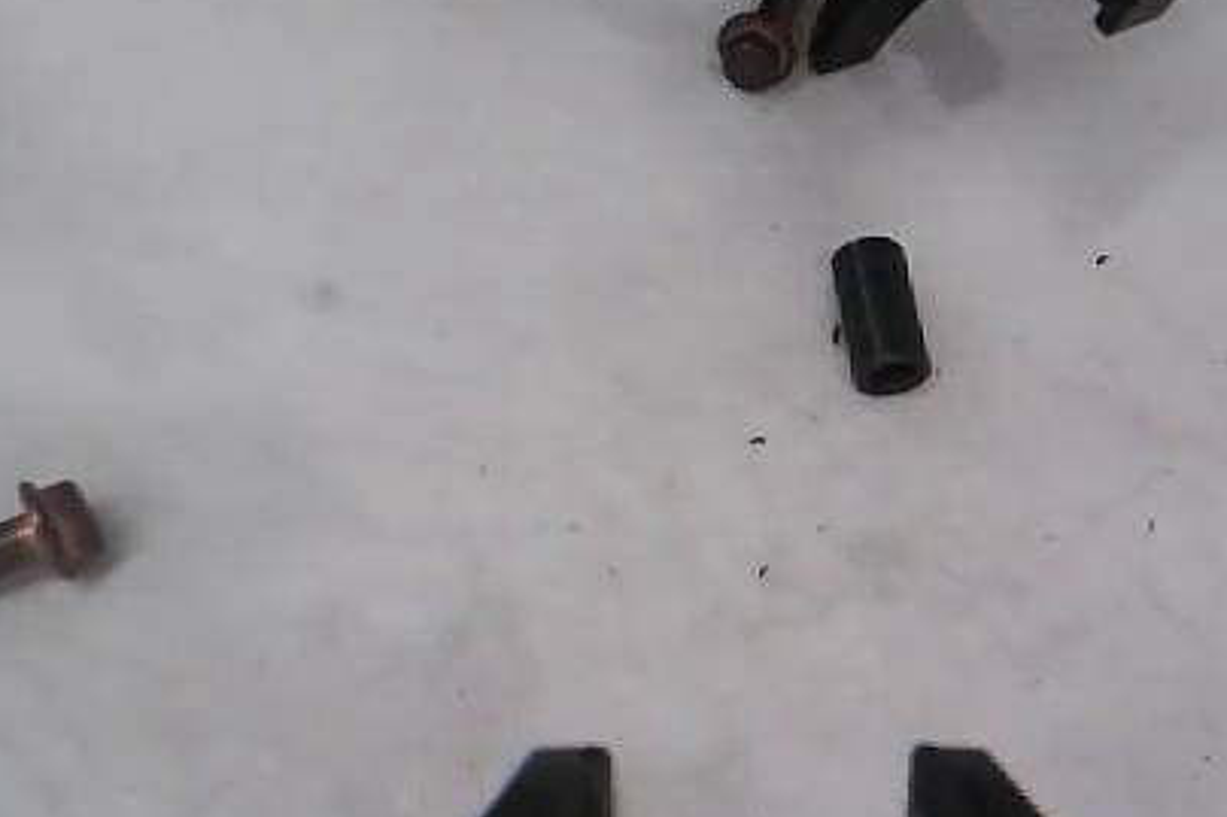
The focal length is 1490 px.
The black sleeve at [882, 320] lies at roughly 0.34 metres from the camera.
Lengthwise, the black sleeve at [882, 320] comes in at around 0.04 metres.
